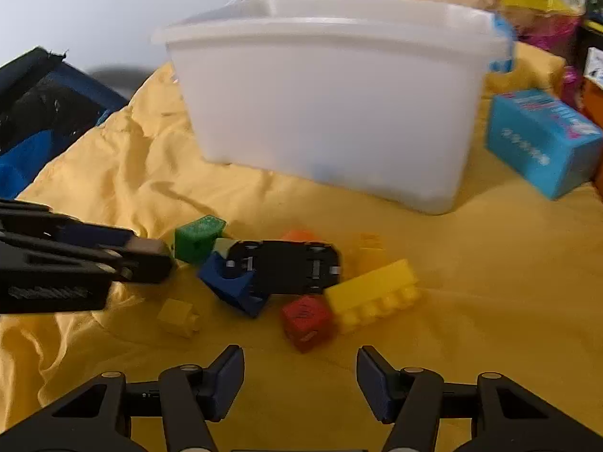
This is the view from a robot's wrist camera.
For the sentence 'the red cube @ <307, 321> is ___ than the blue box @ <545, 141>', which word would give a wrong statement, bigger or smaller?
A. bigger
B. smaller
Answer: A. bigger
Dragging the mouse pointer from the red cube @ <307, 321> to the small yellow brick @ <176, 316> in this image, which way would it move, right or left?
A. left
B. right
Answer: A. left
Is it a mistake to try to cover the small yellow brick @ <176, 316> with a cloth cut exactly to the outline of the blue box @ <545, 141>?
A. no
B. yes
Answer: A. no
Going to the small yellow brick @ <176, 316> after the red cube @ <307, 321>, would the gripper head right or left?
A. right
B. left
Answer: B. left
